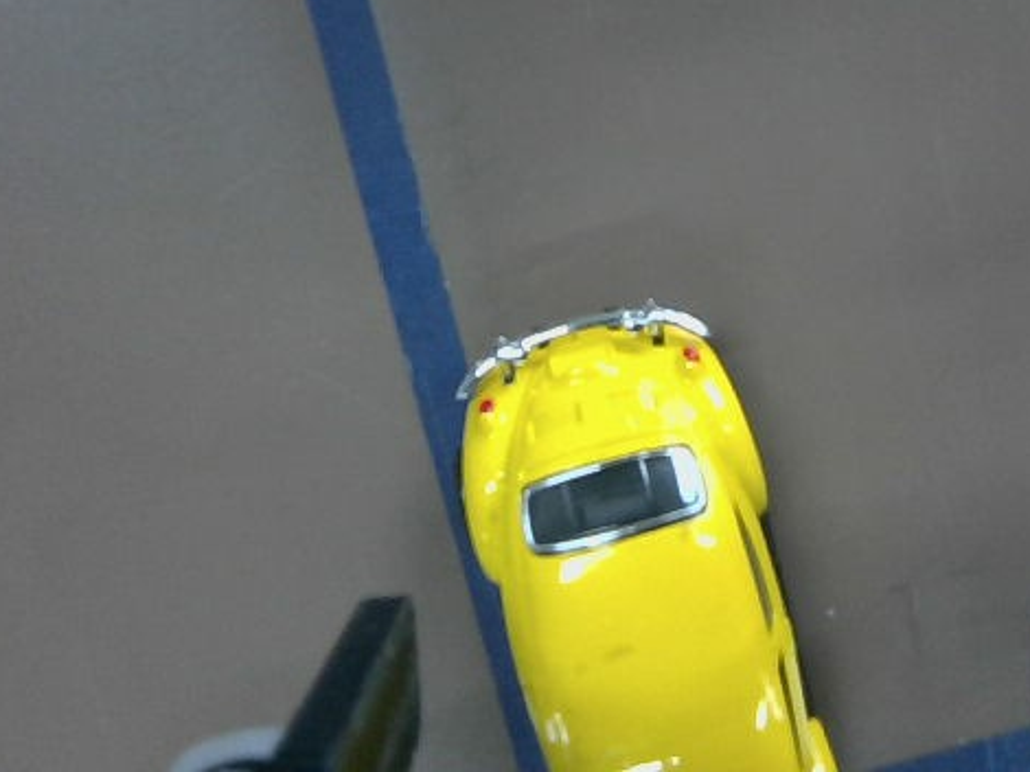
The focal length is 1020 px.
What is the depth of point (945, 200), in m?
0.177
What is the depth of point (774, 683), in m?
0.149
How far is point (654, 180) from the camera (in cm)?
17.5
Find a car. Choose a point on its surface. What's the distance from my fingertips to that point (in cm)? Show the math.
Where the fingertips would meet: pixel (719, 613), depth ≈ 16.0 cm
Car: pixel (612, 481), depth ≈ 14.8 cm
Forward = object depth - fingertip depth = 14.8 - 16.0 = -1.2 cm
Right of the fingertips ≈ -1.6 cm
Down from the fingertips ≈ -2.3 cm
Straight-line distance = √(forward² + right² + down²) = √((-1.2)² + (-1.6)² + (-2.3)²) = 3.0 cm
